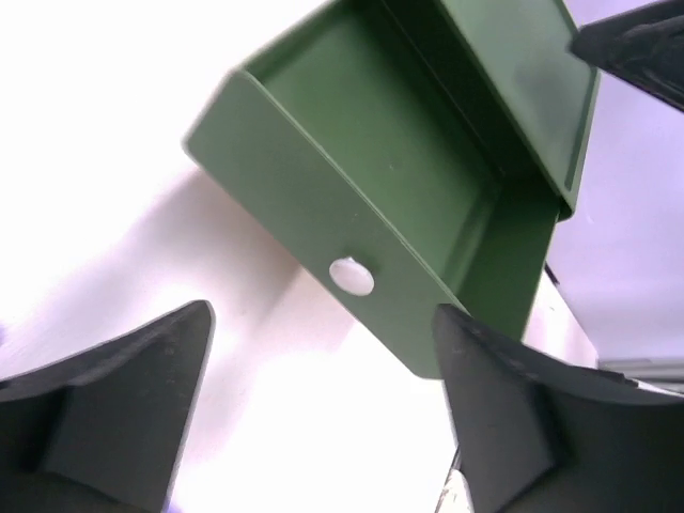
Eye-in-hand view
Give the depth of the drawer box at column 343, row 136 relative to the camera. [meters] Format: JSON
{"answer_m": 0.24}
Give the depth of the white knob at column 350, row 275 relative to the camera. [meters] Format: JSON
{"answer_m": 0.19}
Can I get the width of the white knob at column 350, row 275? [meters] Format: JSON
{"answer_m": 0.02}
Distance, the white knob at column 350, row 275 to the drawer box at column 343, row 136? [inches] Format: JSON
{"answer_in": 4}
